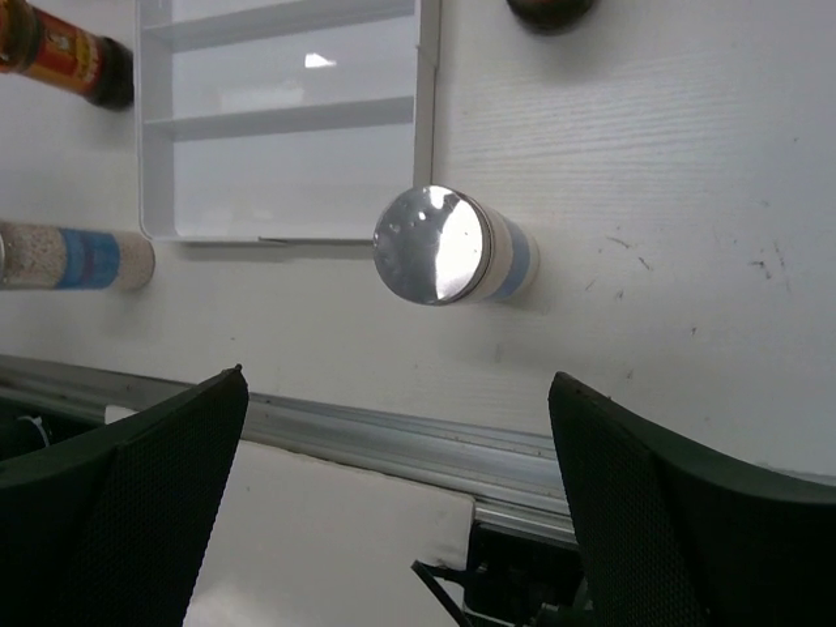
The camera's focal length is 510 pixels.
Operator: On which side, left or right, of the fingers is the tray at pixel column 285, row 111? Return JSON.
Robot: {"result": "left"}
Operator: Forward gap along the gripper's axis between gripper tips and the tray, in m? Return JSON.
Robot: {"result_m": 0.319}
